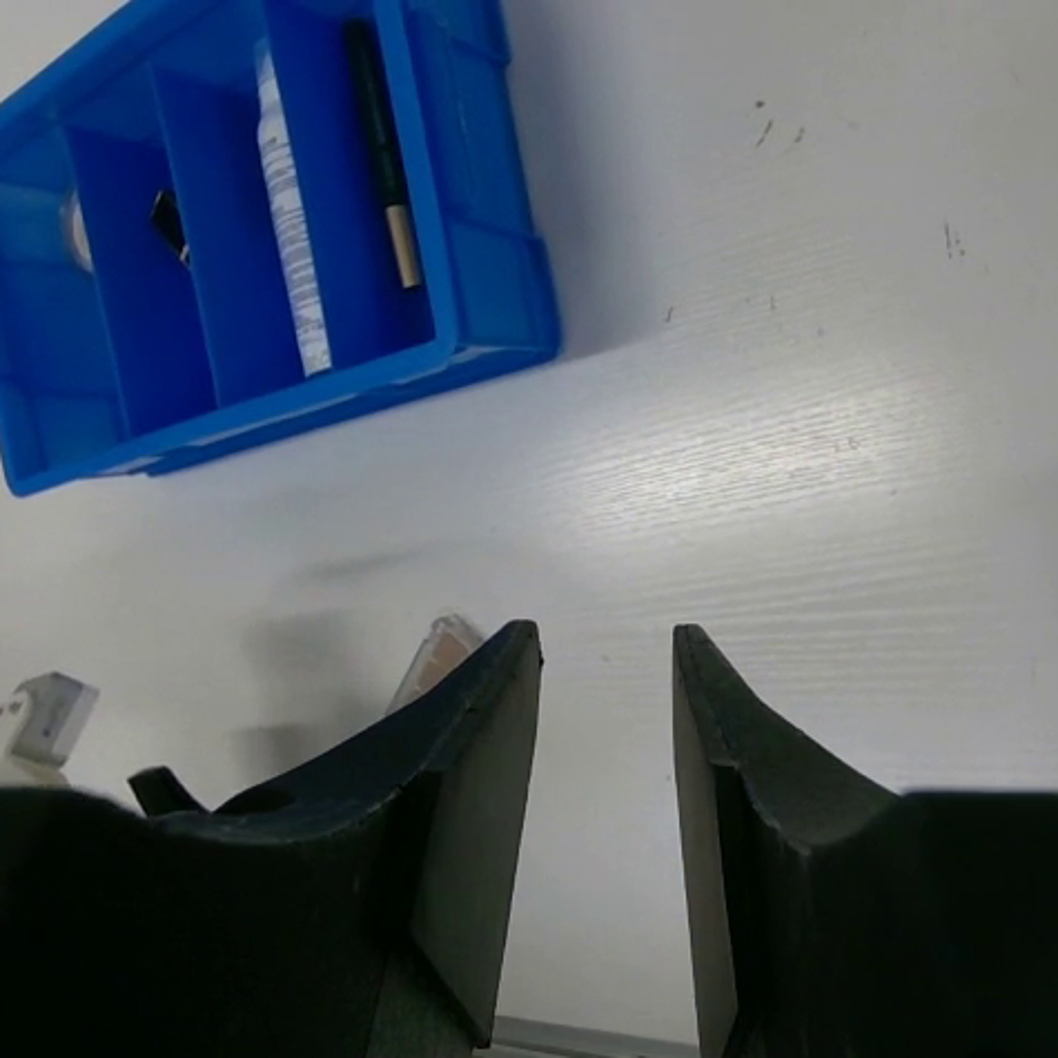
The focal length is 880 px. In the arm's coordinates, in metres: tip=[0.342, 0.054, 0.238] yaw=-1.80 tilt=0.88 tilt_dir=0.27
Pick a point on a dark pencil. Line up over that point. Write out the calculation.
Dark pencil: at (361, 43)
Spot straight below the gripper: (911, 517)
Gap right in the image ~ -0.256 m
Gap up in the image ~ 0.214 m
Image right, in the arm's axes = (cos(yaw), sin(yaw)) = (cos(-1.80), sin(-1.80)) = (-0.227, -0.974)
Image up, in the arm's axes = (-sin(yaw), cos(yaw)) = (0.974, -0.227)
Move = gap right * image right + gap up * image up = -0.256 * (-0.227, -0.974) + 0.214 * (0.974, -0.227) = (0.267, 0.201) m
New position = tip + move = (0.342, 0.054) + (0.267, 0.201) = (0.609, 0.255) m
Length of the move = sqrt(0.267**2 + 0.201**2) = 0.334 m
Lined up before moving (within 0.02 m)? 0.334 >= 0.02, so no
